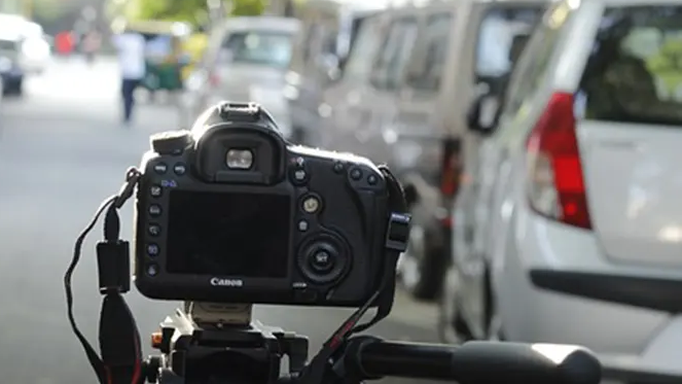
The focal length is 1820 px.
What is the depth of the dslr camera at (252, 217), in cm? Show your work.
Edges: (135, 220), (404, 220)
Real size: about 29.9 cm
Apparent size = 404 - 135 = 269 px
Distance from the camera = focal length * real size / apparent size = 1820 * 29.9 / 269 = 202.3 cm
